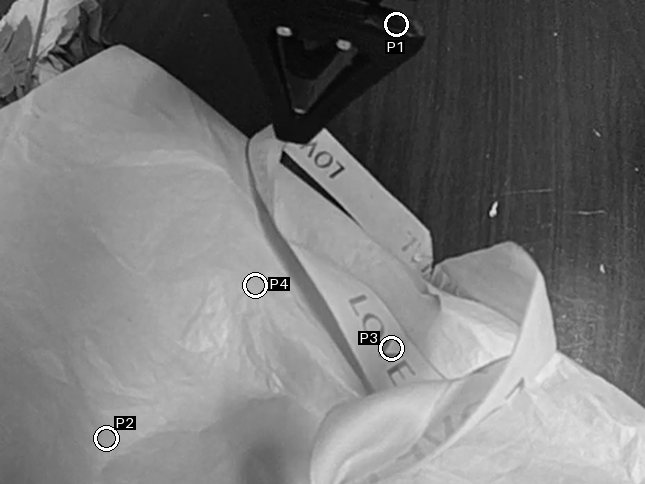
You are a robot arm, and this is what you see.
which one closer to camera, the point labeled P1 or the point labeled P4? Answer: The point labeled P1
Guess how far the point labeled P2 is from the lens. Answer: 12.7 cm
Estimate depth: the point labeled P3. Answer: 15.7 cm
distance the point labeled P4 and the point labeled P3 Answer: 5.3 cm
